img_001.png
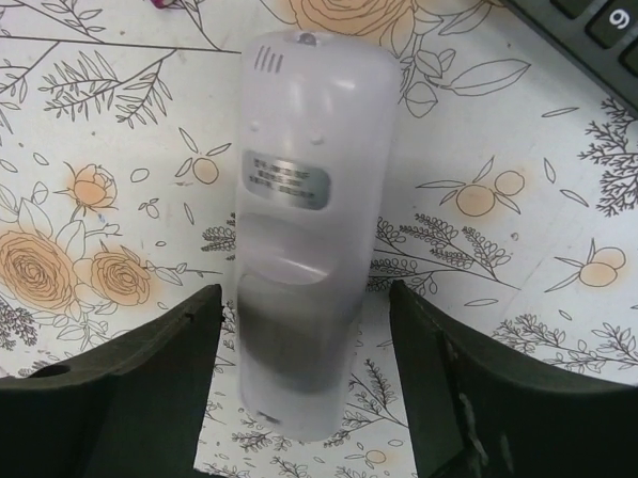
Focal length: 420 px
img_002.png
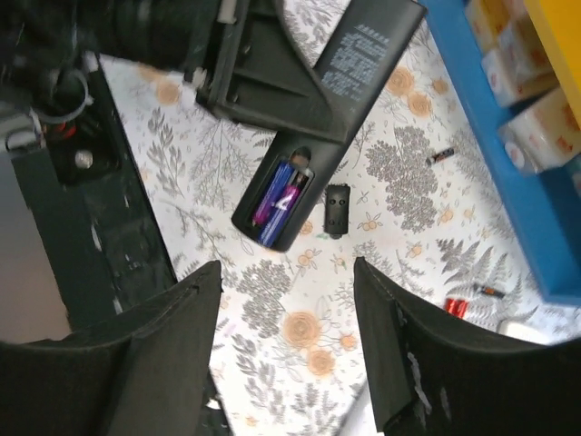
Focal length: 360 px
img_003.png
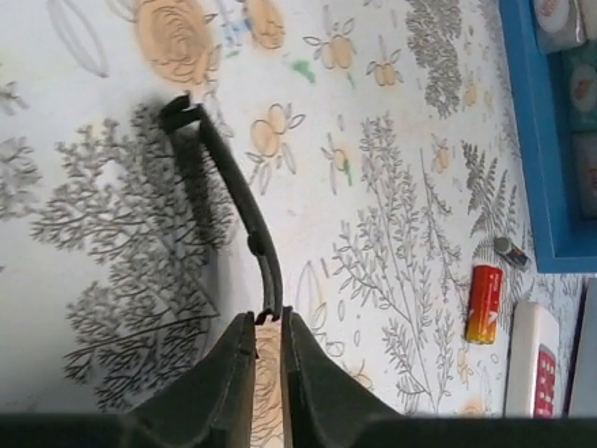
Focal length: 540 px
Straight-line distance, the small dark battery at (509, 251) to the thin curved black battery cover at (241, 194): 23 centimetres.
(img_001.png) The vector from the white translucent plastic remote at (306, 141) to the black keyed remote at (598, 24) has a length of 7 centimetres.
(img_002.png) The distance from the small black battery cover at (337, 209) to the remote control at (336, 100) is 20 centimetres.
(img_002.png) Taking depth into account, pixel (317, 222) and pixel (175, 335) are 33 centimetres apart.
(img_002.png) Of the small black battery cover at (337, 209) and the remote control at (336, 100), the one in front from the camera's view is the remote control.
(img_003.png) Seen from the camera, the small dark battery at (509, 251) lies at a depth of 33 centimetres.
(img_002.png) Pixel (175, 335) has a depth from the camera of 9 centimetres.
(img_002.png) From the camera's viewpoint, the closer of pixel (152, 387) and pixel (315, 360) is pixel (152, 387).
